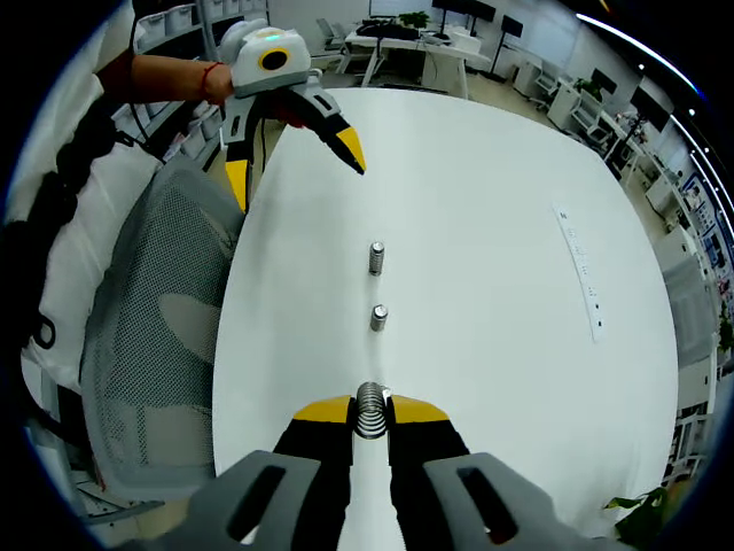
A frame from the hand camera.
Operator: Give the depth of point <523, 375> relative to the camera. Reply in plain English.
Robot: Depth: 0.255 metres.
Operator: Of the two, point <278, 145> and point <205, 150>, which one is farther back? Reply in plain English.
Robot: Probably point <205, 150>.
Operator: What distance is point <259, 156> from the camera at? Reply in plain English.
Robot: 1.499 metres.
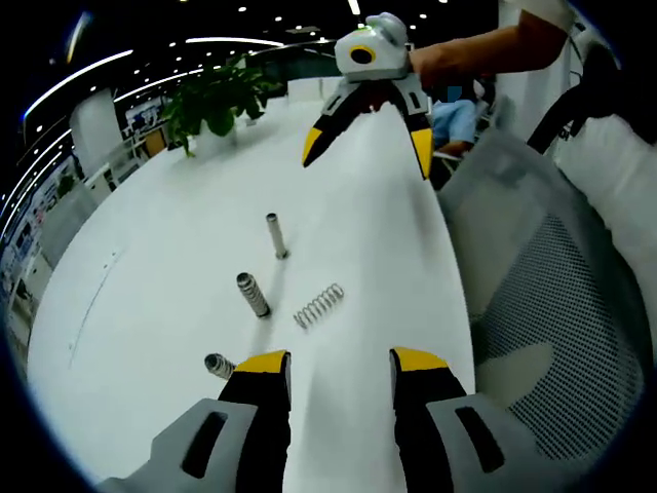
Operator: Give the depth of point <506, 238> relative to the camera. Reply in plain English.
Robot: Depth: 0.209 metres.
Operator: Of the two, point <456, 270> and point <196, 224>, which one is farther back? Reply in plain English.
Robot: Probably point <196, 224>.
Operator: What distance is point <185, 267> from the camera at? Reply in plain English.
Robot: 0.248 metres.
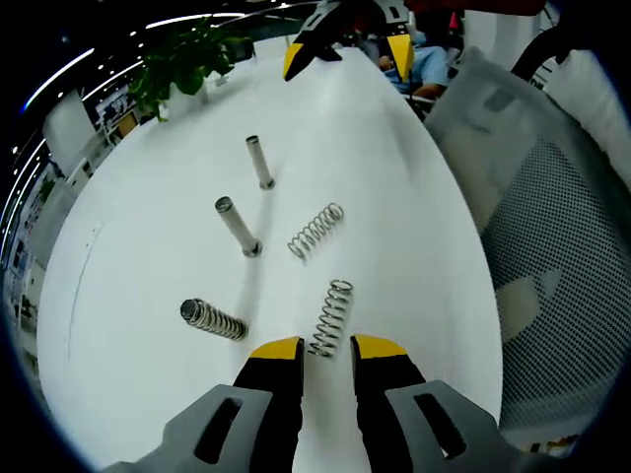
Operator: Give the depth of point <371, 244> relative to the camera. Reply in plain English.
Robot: Depth: 0.165 metres.
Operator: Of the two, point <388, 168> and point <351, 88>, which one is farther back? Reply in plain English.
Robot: Probably point <351, 88>.
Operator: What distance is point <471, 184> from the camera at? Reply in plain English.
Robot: 0.209 metres.
